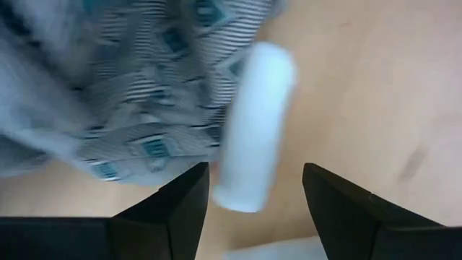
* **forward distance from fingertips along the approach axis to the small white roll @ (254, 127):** 0.027 meters
